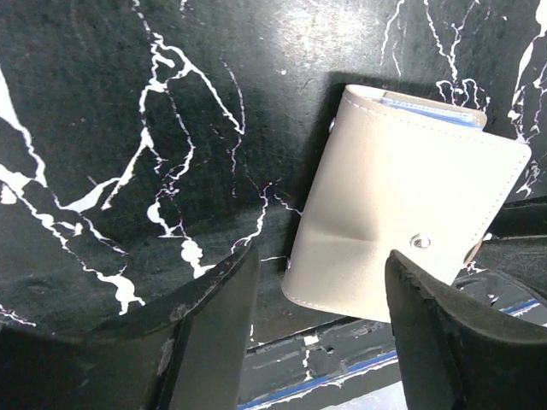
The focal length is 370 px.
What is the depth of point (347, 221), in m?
0.157
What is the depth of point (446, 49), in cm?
14.4
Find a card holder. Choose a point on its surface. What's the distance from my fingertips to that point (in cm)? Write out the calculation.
Where the fingertips would meet: pixel (319, 252), depth ≈ 14.9 cm
Card holder: pixel (418, 174), depth ≈ 14.2 cm
Ahead = object depth − fingertip depth = 14.2 − 14.9 = -0.7 cm
Right of the fingertips ≈ 3.8 cm
Down from the fingertips ≈ -3.1 cm
Straight-line distance = √(ahead² + right² + down²) = √((-0.7)² + 3.8² + (-3.1)²) = 5.0 cm
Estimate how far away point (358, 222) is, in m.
0.156
